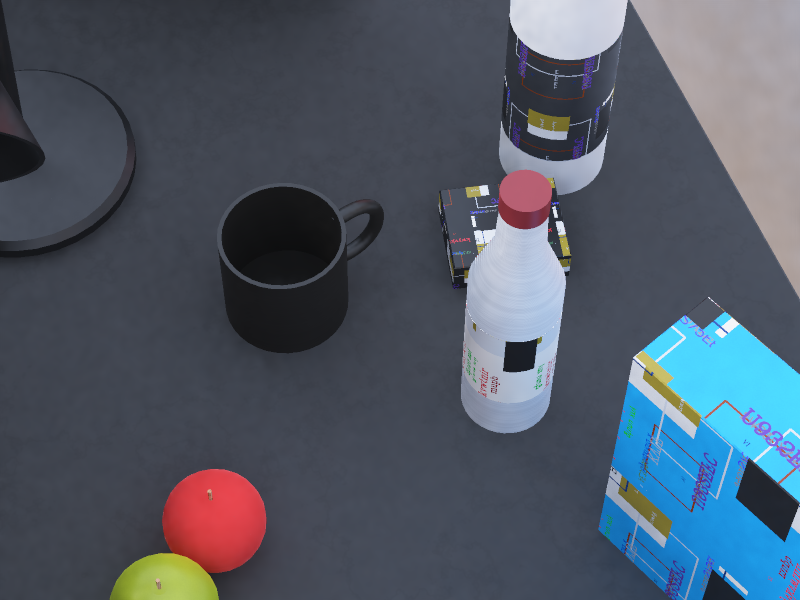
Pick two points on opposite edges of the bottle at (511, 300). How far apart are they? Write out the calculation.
Actual size ~ 5.8 cm
Edge pixels: (467, 296), (562, 306)
Apparent size = sqrt((562 - 467)**2 + (306 - 296)**2) = 96 px
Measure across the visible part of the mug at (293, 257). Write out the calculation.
Actual size ~ 11.3 cm
Edge pixels: (274, 351), (308, 187)
Apparent size = sqrt((308 - 274)**2 + (351 - 187)**2) = 167 px
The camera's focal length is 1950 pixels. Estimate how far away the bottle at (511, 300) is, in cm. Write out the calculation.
Distance = focal length * actual size / apparent size = 1950 * 5.8 / 96 = 117.8 cm
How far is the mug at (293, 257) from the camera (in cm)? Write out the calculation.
Distance = focal length * actual size / apparent size = 1950 * 11.3 / 167 = 131.9 cm
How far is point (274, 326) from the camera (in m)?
1.294
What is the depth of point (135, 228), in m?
1.377
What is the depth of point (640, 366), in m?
1.070
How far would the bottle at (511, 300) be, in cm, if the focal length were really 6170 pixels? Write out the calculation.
Distance = focal length * actual size / apparent size = 6170 * 5.8 / 96 = 372.8 cm
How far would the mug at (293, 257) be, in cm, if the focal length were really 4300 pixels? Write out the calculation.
Distance = focal length * actual size / apparent size = 4300 * 11.3 / 167 = 291.0 cm
